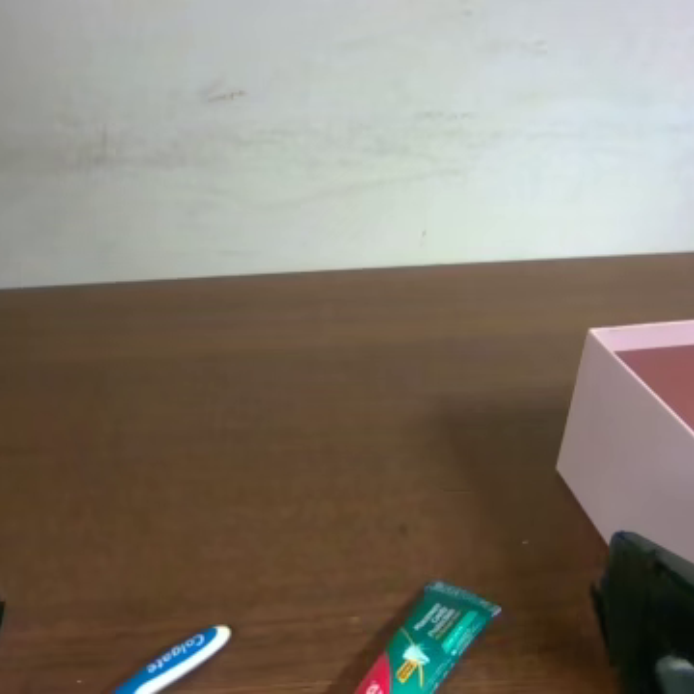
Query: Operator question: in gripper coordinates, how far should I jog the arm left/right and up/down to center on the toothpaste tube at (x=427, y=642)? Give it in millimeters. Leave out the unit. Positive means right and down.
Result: +52, +148
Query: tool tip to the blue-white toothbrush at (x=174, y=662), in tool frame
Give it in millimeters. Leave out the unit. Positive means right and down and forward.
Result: -51, +156, +102
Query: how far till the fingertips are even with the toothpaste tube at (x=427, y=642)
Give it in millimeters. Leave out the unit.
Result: 105
